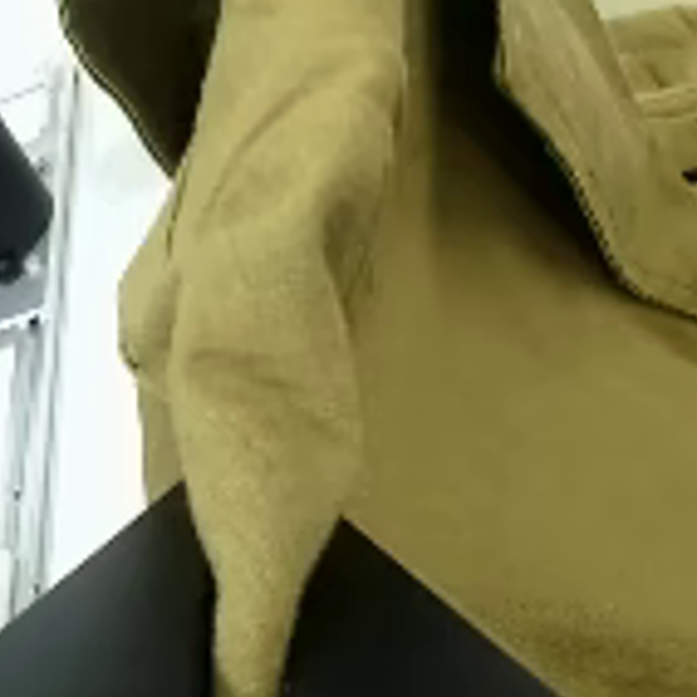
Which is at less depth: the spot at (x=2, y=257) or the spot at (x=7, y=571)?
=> spot at (x=7, y=571)
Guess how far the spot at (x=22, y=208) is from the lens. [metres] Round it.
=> 0.63
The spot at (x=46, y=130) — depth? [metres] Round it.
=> 0.74
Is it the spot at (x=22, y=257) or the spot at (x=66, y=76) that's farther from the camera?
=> spot at (x=66, y=76)
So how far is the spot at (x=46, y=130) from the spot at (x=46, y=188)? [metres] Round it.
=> 0.08
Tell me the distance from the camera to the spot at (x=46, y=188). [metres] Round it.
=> 0.67
